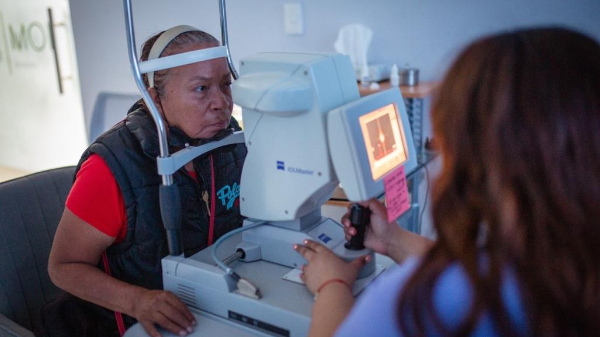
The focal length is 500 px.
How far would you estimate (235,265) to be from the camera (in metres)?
1.03

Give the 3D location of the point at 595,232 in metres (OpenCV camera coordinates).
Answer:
(0.32, 0.07, 0.53)

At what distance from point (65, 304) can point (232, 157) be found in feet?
1.76

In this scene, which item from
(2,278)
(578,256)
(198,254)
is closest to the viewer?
(578,256)

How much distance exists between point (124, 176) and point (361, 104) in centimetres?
57

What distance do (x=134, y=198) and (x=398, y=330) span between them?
0.75m

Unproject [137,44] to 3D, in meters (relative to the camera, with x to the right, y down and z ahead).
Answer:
(-0.99, -0.76, 3.04)

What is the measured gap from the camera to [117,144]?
1.13 metres

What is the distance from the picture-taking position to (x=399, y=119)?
3.10 ft

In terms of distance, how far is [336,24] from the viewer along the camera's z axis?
2.42 m

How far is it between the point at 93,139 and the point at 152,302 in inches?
112

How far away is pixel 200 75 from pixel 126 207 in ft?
1.14

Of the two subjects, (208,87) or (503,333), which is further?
(208,87)

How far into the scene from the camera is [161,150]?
954mm

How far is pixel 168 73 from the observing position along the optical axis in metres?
1.19

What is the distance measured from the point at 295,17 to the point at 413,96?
0.82 m

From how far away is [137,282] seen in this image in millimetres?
1180

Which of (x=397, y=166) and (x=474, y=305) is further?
(x=397, y=166)

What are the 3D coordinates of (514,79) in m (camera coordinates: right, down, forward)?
(0.23, -0.10, 0.53)

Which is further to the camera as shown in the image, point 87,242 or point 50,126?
point 50,126

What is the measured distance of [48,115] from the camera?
13.5ft

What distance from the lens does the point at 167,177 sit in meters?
0.96

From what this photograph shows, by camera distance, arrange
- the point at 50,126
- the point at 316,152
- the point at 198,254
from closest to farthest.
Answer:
the point at 316,152, the point at 198,254, the point at 50,126
